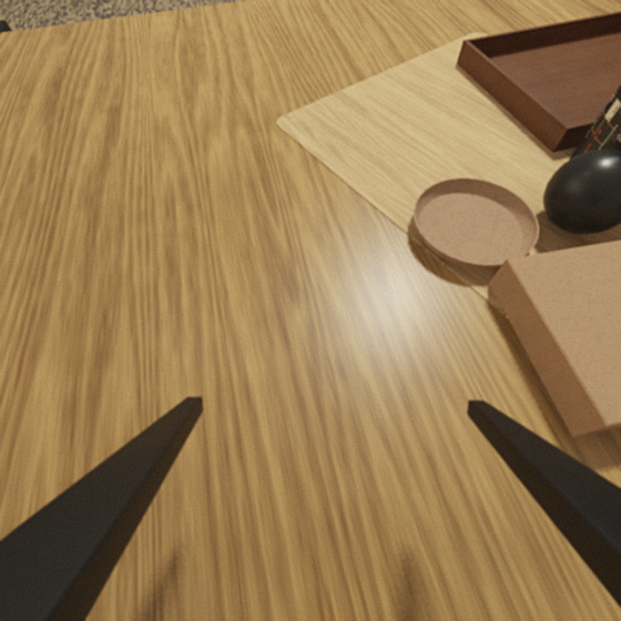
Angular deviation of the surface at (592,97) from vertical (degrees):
90
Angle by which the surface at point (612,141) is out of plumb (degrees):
0
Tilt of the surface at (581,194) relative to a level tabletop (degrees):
64
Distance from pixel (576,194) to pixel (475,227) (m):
0.063
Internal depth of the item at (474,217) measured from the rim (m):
0.010
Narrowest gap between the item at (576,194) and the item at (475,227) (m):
0.008
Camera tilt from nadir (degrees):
31
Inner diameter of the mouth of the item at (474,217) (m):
0.086
